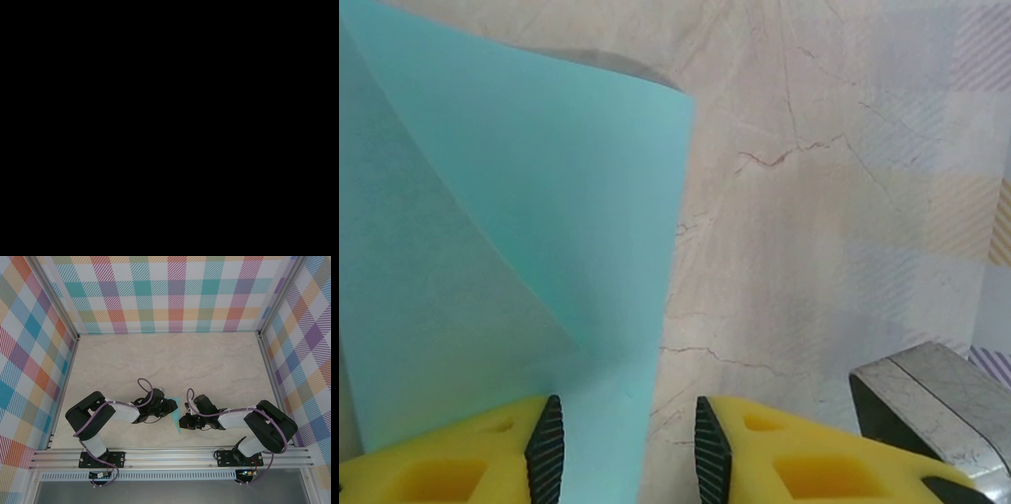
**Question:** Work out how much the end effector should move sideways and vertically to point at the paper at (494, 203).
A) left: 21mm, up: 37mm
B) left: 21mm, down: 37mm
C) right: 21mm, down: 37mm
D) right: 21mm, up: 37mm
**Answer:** A) left: 21mm, up: 37mm

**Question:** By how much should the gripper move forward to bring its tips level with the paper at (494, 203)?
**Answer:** 11mm.

